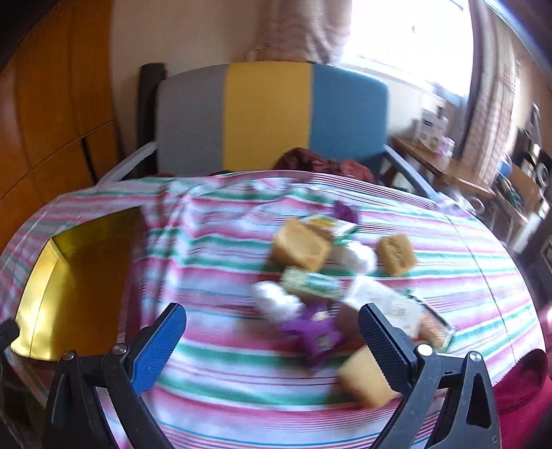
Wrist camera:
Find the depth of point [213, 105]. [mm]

794 mm

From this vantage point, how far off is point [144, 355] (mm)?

63 mm

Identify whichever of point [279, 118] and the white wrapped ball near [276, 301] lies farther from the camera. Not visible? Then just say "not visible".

point [279, 118]

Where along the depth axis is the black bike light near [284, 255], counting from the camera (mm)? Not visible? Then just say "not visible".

not visible

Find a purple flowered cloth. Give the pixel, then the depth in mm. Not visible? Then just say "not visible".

not visible

